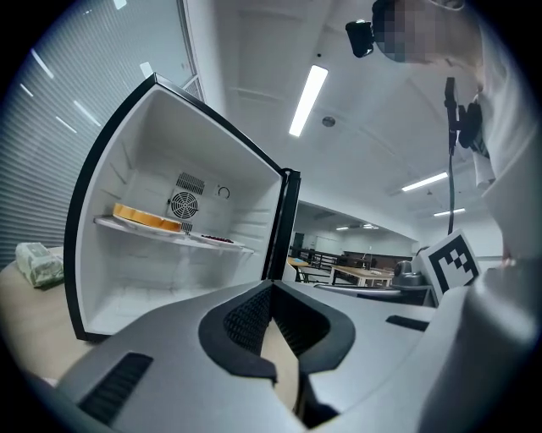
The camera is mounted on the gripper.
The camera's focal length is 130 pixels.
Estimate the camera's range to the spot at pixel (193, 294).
30.8 centimetres.
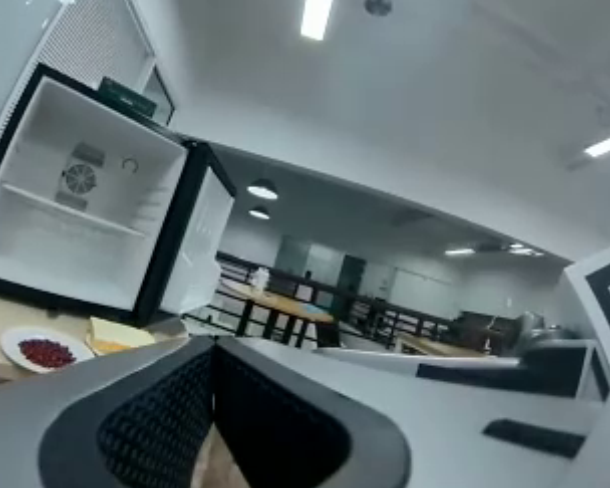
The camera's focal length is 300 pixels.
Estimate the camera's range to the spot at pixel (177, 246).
66.7 centimetres.
